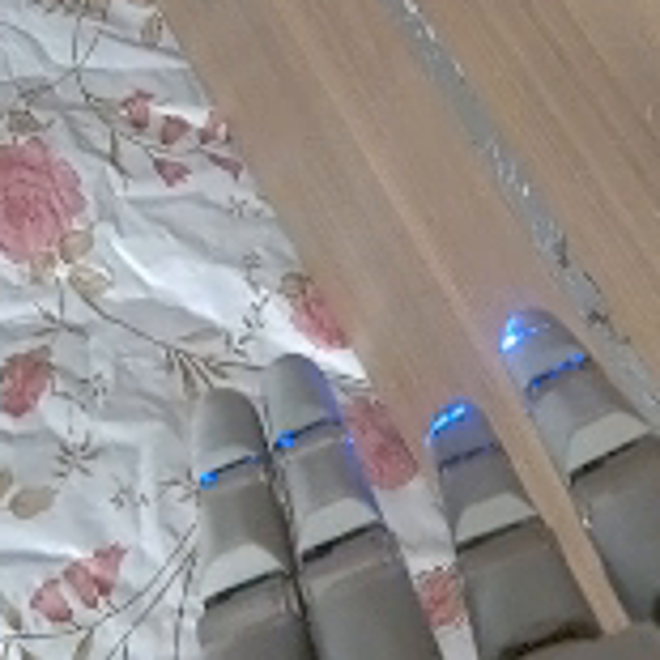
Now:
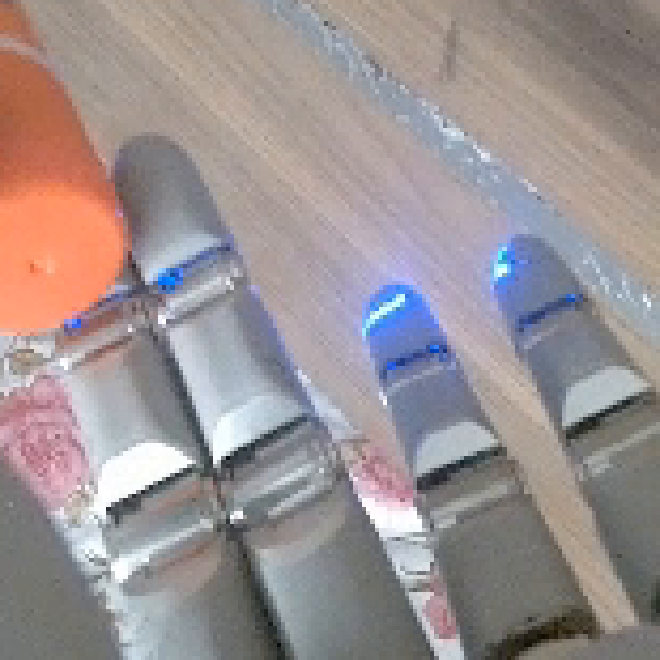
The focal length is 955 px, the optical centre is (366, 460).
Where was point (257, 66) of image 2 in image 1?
out of view
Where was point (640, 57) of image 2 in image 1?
out of view
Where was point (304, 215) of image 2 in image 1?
[291, 52]
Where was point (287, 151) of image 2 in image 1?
out of view
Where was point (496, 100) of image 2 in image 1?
out of view
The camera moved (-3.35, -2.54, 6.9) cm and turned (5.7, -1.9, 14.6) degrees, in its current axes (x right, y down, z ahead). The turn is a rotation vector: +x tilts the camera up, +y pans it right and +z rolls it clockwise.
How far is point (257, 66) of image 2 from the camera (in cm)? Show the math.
Same point in image 1: out of view, so can't triangulate
Depth by eye: about 36.9 cm
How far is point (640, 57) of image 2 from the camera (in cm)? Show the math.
Same point in image 1: out of view, so can't triangulate
Depth by eye: about 22.4 cm
